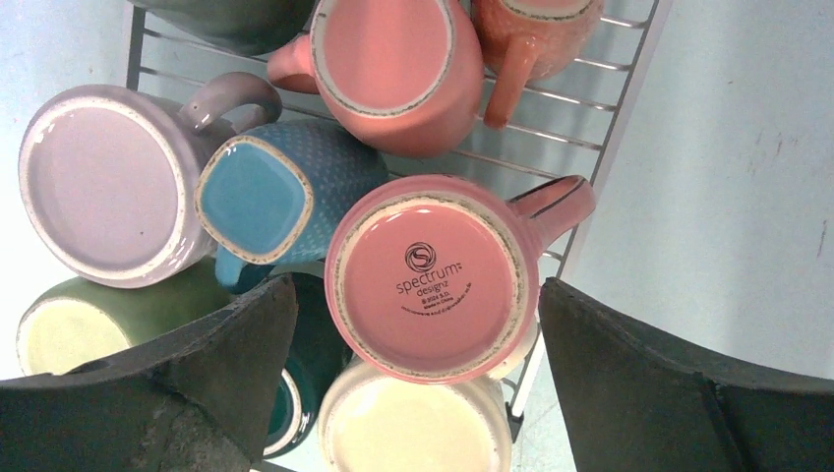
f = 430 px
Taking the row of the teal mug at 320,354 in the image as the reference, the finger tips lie above it.
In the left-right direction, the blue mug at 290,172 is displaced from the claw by 52 mm to the left.
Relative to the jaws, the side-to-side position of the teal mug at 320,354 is 54 mm to the left.
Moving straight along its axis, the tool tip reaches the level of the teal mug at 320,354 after 16 mm.
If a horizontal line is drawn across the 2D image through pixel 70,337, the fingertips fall above it.
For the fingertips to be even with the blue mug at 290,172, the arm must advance 50 mm.
